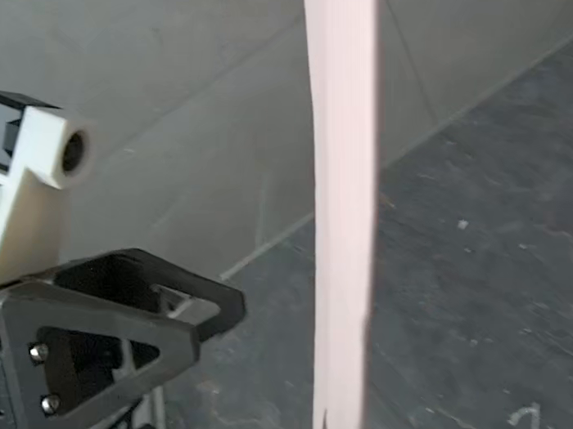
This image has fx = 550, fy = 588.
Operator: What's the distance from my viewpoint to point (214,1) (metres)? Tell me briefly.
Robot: Its depth is about 0.625 m.
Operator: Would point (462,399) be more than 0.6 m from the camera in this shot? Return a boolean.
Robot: false
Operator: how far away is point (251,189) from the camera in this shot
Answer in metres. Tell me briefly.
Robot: Close to 0.753 m.
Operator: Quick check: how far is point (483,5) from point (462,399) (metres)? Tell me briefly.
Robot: About 0.475 m.
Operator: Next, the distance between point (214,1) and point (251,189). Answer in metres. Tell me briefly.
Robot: Approximately 0.227 m.
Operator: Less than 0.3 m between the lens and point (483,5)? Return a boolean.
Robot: false
